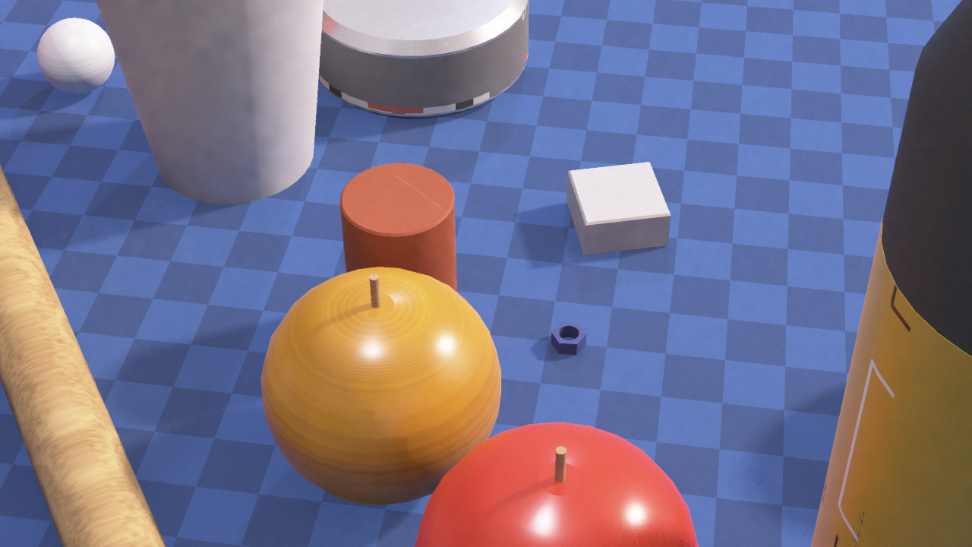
Seen from the camera, the block located at 617,208 lies at a depth of 519 millimetres.
In this image, the depth of the ball located at 76,55 is roughly 574 millimetres.
The camera depth at the nut located at 568,332 is 493 millimetres.
The spot at 588,191 sits 525 millimetres from the camera.
A straight line from the ball located at 76,55 to the block located at 617,208 would be 211 millimetres long.
The spot at 790,182 and the nut located at 568,332 sit about 113 millimetres from each other.
